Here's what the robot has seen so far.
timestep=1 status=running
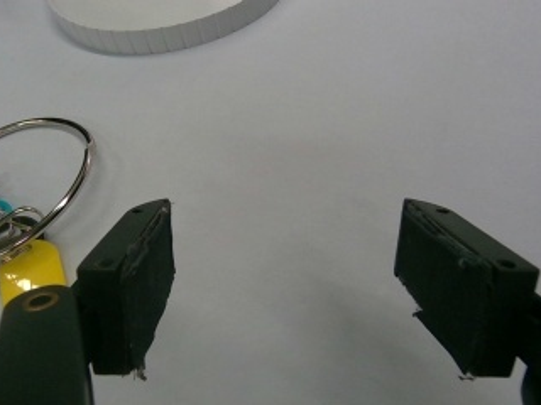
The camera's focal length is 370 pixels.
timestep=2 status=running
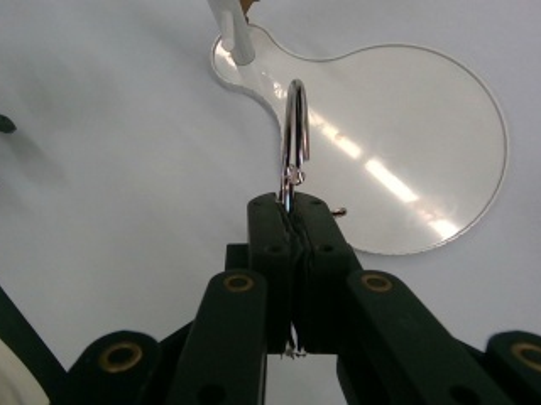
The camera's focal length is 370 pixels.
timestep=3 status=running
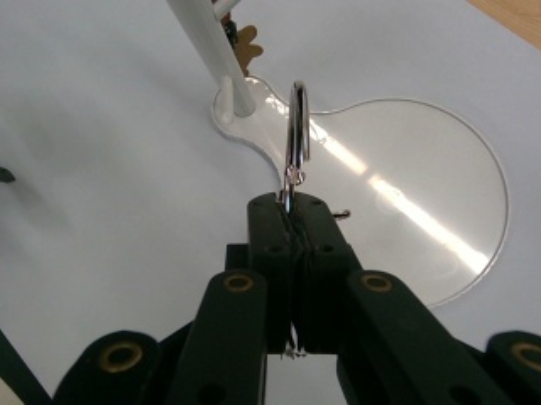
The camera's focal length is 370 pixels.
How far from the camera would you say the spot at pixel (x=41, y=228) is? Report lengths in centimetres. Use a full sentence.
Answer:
Looking through the camera, the spot at pixel (x=41, y=228) is about 34.5 centimeters away.
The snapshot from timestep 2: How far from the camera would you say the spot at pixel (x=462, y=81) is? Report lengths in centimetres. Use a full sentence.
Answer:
The z-distance from the camera to the spot at pixel (x=462, y=81) is 30.0 centimeters.
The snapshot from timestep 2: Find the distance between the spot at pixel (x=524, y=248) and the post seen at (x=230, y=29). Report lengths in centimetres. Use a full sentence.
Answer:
The post seen at (x=230, y=29) lies at a distance from the spot at pixel (x=524, y=248) of about 27.1 centimeters.
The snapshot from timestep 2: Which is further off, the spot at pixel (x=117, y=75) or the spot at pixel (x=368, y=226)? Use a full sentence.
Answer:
Of the spot at pixel (x=117, y=75) and the spot at pixel (x=368, y=226), the one sitting further away is the spot at pixel (x=117, y=75).
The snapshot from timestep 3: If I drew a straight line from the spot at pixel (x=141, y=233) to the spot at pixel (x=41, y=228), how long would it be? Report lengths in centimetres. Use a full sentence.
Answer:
From the spot at pixel (x=141, y=233) to the spot at pixel (x=41, y=228) it is 10.6 centimeters.
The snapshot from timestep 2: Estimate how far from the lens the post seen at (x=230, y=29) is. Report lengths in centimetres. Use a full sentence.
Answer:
Relative to the camera, the post seen at (x=230, y=29) sits at a depth of 26.1 centimeters.
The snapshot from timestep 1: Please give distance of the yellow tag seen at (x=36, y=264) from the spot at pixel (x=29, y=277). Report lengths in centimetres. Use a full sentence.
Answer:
The estimated distance from the spot at pixel (x=29, y=277) to the yellow tag seen at (x=36, y=264) is 0.6 centimeters.
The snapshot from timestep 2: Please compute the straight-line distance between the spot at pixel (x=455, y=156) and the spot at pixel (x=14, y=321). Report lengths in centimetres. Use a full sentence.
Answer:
The distance separating the spot at pixel (x=455, y=156) and the spot at pixel (x=14, y=321) is roughly 48.3 centimeters.
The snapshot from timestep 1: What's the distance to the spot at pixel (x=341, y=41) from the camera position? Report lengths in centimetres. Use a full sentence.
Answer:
The camera's distance to the spot at pixel (x=341, y=41) comes out to 21.0 centimeters.
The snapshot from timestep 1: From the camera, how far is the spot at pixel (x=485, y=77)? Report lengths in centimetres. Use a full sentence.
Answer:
The range from the camera to the spot at pixel (x=485, y=77) is 18.8 centimeters.
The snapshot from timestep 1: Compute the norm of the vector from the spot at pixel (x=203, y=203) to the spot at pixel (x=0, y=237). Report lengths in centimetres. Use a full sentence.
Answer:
The spot at pixel (x=0, y=237) lies at a distance from the spot at pixel (x=203, y=203) of about 8.1 centimeters.
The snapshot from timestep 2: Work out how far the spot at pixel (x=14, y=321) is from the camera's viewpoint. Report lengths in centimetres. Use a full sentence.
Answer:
The range from the camera to the spot at pixel (x=14, y=321) is 40.4 centimeters.
